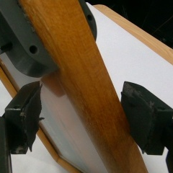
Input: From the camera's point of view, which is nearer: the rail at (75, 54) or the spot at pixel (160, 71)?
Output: rail at (75, 54)
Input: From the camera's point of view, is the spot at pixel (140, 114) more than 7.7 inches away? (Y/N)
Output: N
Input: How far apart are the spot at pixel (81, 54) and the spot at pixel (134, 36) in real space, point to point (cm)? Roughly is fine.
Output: 42
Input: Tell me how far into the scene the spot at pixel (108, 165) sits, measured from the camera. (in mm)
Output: 90
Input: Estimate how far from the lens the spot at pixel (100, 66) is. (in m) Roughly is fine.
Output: 0.07
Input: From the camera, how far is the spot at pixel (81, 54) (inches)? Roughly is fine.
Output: 3
